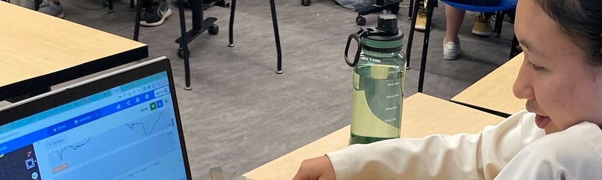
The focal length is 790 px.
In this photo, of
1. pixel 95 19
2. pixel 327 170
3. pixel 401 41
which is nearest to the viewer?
pixel 327 170

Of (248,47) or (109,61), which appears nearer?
(109,61)

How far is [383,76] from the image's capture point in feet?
4.72

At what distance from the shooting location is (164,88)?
1.02 meters

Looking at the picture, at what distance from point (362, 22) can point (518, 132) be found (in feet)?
7.82

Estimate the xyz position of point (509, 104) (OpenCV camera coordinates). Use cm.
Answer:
(45, 3, 167)

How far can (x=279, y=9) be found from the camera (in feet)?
15.3

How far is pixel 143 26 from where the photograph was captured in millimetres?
4197

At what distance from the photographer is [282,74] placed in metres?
3.54

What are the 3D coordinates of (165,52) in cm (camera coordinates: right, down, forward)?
(-64, -18, 376)

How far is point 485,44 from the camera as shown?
4101mm

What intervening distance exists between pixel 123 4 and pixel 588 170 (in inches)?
159

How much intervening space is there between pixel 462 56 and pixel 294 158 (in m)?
2.72

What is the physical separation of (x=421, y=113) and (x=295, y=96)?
1777 millimetres

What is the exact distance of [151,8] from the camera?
14.4ft

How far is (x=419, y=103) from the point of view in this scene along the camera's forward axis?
5.14ft

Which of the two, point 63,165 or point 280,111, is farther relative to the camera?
point 280,111

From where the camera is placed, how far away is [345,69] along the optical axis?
363cm

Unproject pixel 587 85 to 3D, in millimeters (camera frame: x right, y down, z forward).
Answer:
(355, -5, 959)

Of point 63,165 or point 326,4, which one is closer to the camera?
point 63,165

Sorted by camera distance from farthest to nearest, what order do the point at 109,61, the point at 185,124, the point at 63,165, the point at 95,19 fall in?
the point at 95,19
the point at 185,124
the point at 109,61
the point at 63,165

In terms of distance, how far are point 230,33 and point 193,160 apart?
1350 millimetres

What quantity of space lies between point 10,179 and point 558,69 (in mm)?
649
